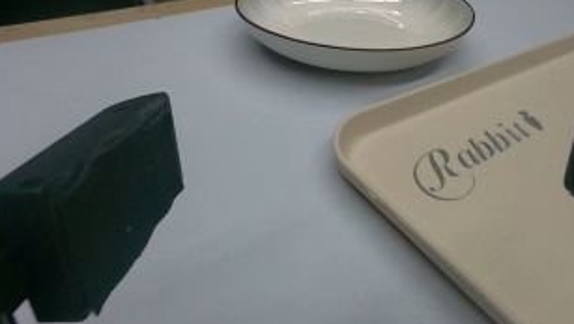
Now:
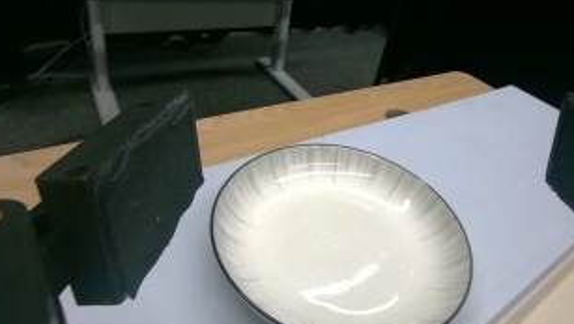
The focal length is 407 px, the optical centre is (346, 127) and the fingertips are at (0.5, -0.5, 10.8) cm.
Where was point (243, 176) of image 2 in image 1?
out of view
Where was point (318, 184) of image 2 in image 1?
[337, 7]
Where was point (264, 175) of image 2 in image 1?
out of view
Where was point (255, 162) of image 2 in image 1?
out of view
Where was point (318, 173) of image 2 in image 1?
out of view
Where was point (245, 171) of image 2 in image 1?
out of view
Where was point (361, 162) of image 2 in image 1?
out of view
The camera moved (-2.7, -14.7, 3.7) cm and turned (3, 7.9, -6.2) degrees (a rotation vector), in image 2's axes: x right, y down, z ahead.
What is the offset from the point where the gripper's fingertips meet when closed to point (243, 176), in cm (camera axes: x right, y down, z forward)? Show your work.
Match in image 1: out of view, so can't triangulate
Estimated depth: about 30.9 cm
Right of the camera = (x - centre x) * depth / focal length = (243 - 346) * 30.9 / 407 = -7.8 cm
Down from the camera = (y - centre y) * depth / focal length = (176 - 127) * 30.9 / 407 = 3.7 cm
From the fingertips = (right, down, depth) - fingertips = (-7.8, 3.7, 30.9) - (0.5, -0.5, 10.8) = (-8.3, 4.2, 20.1) cm
Between the fingers? no
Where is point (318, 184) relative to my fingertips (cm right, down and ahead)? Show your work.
Match in image 1: (337, 7)
Lens distortion: small
With the camera's turn undone = (337, 7) rotated by (-3, -7.9, 6.2) degrees = (293, 25)
Parallax in y = 25 - 184 = -159 px
Pixels from centre = 25 - 127 = -102 px
Depth = (focal length * move down - pixels from centre * move ahead) / parallax = (407 * (-14.7) - (-102) * 3.7) / (-159) = (-5982.9 - (-377.4)) / (-159) = -5605.5 / (-159) = 35.3 cm
Right of the camera = (x - centre x) * depth / focal length = (318 - 346) * 35.3 / 407 = -2.4 cm
Down from the camera = (y - centre y) * depth / focal length = (184 - 127) * 35.3 / 407 = 4.9 cm
From the fingertips = (right, down, depth) - fingertips = (-2.4, 4.9, 35.3) - (0.5, -0.5, 10.8) = (-2.9, 5.4, 24.5) cm
Between the fingers? no
